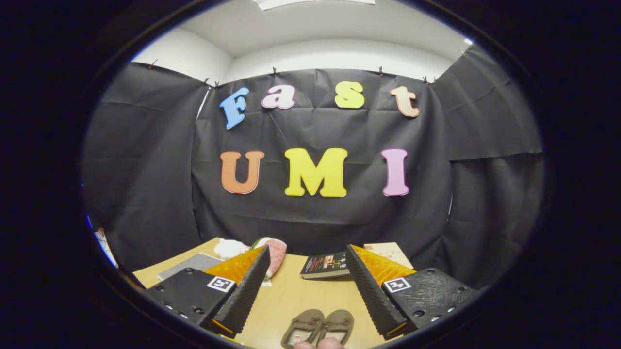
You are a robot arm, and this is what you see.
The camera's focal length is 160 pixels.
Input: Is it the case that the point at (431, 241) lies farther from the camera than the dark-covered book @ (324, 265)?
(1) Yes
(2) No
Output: (1)
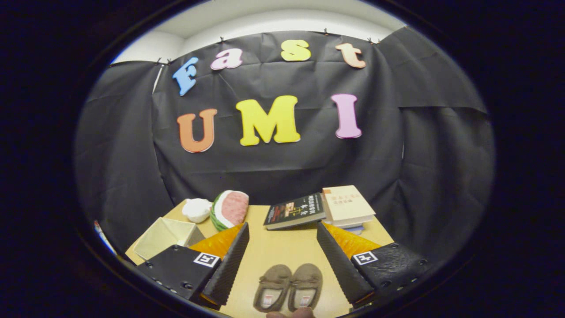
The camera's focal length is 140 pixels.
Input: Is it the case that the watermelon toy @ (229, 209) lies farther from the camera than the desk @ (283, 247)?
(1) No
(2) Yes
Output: (2)
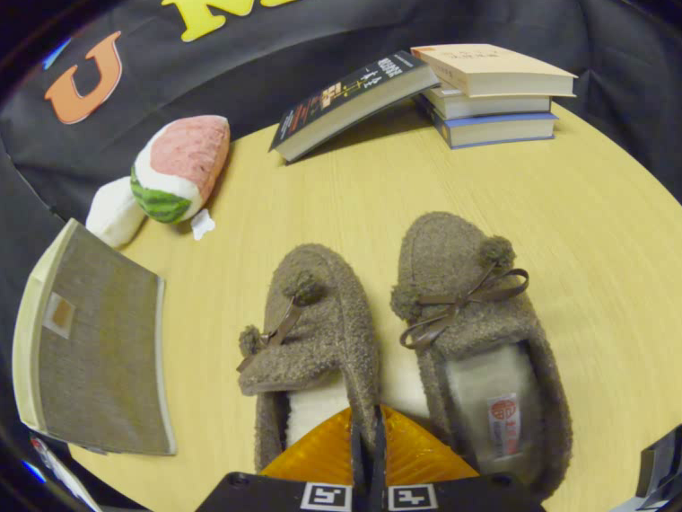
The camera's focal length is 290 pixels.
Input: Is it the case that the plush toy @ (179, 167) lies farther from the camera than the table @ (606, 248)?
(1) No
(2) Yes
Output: (2)
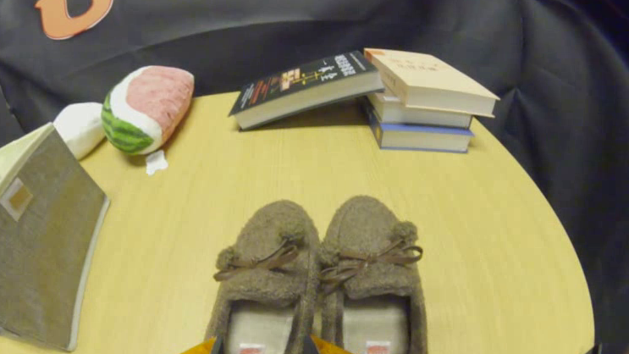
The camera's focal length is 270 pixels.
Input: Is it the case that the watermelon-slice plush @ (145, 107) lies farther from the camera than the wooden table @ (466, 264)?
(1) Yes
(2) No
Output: (1)
